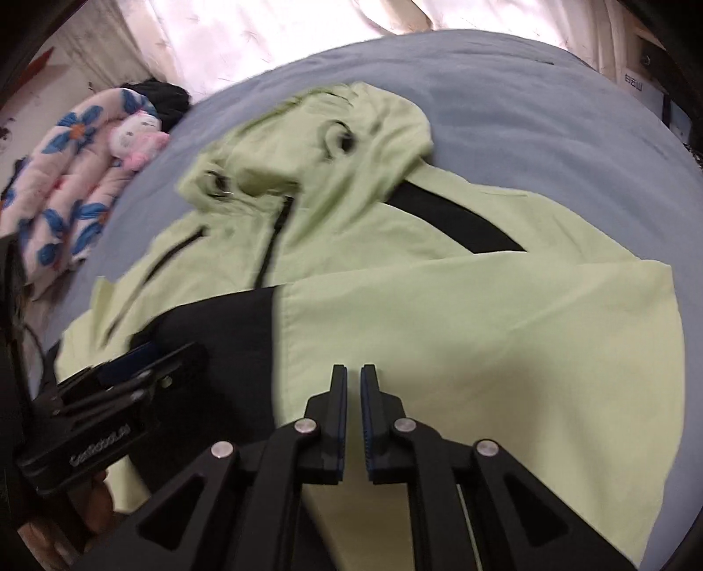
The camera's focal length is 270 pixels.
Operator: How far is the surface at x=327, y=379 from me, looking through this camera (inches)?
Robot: Roughly 5.3 inches from the viewpoint.
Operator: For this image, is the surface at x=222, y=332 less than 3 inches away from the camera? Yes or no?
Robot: No
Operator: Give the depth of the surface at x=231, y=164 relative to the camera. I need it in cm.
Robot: Approximately 21.5 centimeters.
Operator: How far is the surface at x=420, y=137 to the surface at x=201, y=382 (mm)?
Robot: The distance is about 238 millimeters.
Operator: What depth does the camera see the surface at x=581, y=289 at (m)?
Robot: Maybe 0.114 meters.
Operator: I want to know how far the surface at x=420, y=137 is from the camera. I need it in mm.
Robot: Depth: 177 millimeters.
